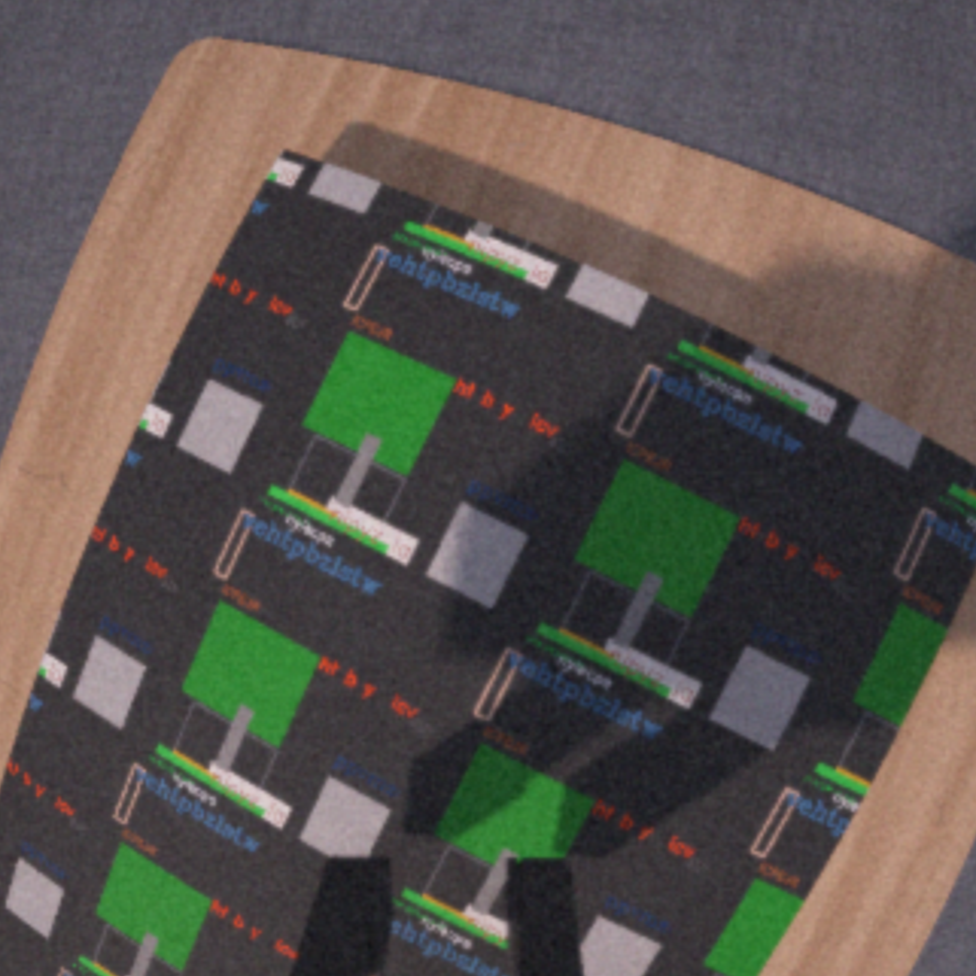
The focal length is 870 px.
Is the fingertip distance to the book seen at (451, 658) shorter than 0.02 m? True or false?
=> false
